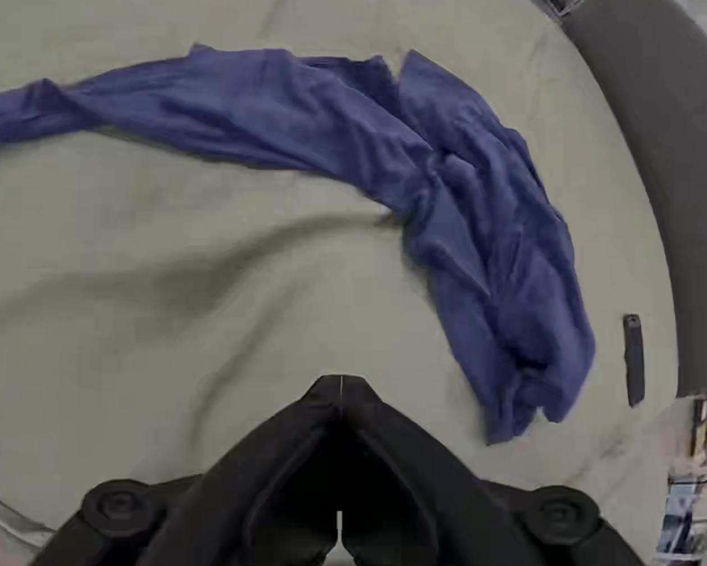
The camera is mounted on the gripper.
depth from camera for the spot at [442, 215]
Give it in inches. 9.7 inches
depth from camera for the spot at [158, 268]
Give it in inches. 6.5 inches
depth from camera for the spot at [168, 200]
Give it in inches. 6.9 inches
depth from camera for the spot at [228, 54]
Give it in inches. 8.3 inches
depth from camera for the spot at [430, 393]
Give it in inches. 9.1 inches
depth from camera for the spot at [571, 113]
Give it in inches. 19.8 inches
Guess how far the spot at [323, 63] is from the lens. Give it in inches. 9.7 inches
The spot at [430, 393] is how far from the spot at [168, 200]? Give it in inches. 8.9 inches
